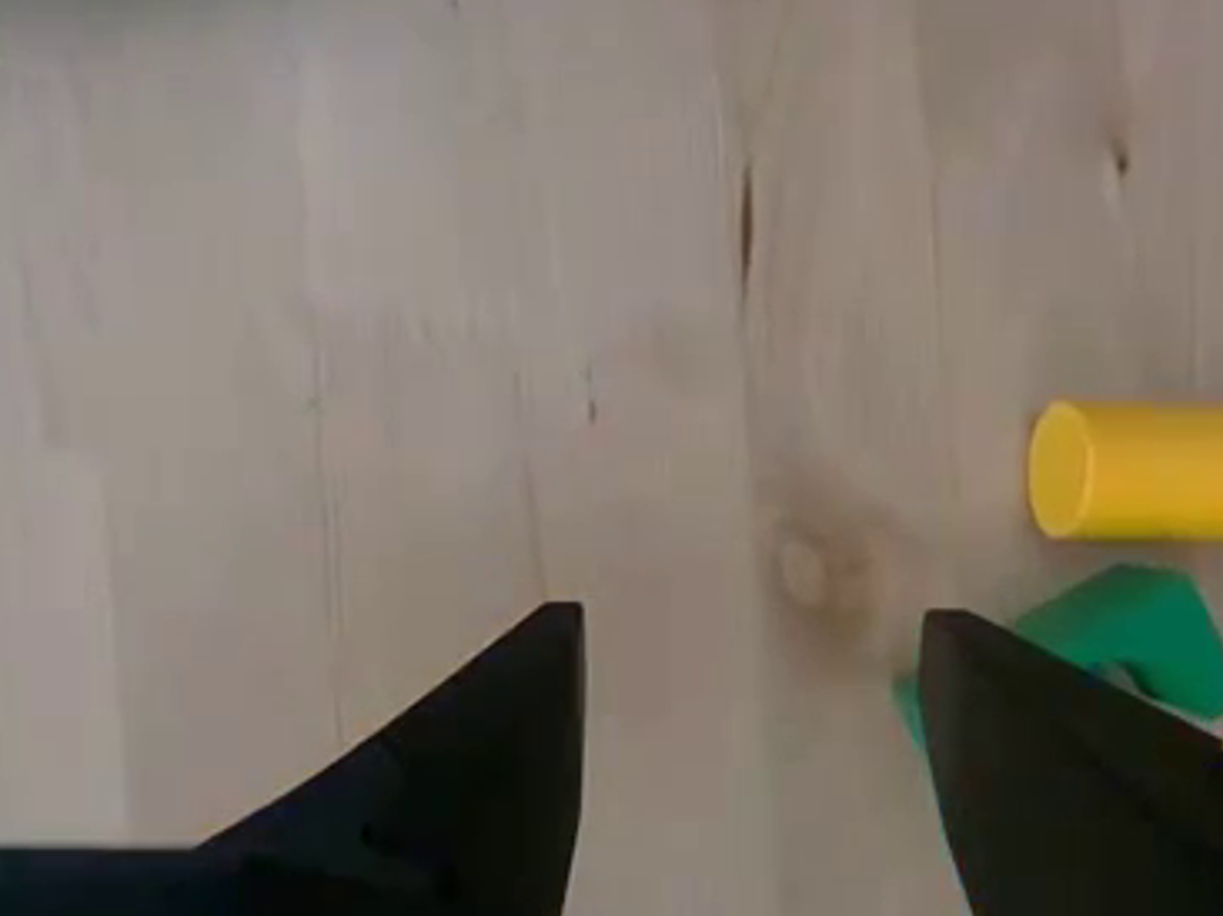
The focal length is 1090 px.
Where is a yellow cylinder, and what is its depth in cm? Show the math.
Pixel: (1141, 473)
Opposite edges: (1196, 538), (1199, 408)
Apparent span = √((1199 − 1196)² + (538 − 408)²) = 130 px
Physical span ≈ 2.7 cm
Distance = focal length × physical span ÷ apparent span = 1090 × 2.7 ÷ 130 = 22.6 cm
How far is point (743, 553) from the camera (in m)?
0.242
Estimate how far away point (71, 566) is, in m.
0.234
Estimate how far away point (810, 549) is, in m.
0.242
